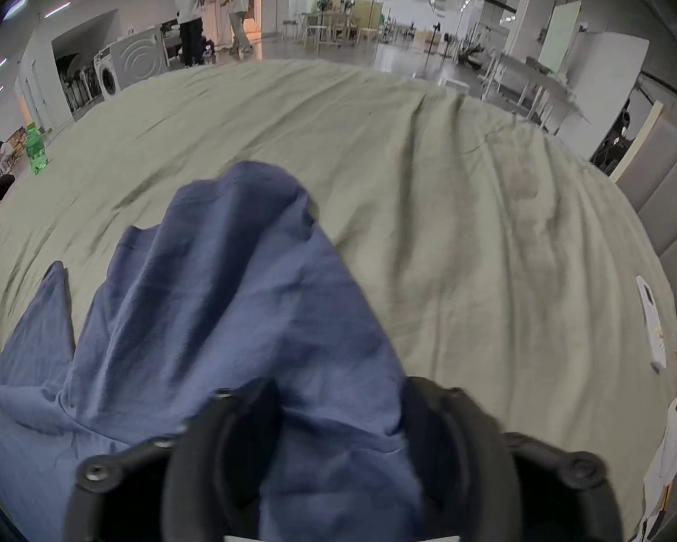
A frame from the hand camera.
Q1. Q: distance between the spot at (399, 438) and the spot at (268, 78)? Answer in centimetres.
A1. Roughly 58.9 cm.

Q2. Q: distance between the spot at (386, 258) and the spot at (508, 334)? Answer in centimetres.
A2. Roughly 10.0 cm.

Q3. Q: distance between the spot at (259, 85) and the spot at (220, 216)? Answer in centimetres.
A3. Roughly 38.2 cm.

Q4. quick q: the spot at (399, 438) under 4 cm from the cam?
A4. No.

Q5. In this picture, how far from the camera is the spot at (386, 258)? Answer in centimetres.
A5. Roughly 15.7 cm.

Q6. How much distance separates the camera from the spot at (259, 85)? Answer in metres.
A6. Roughly 0.352 m.

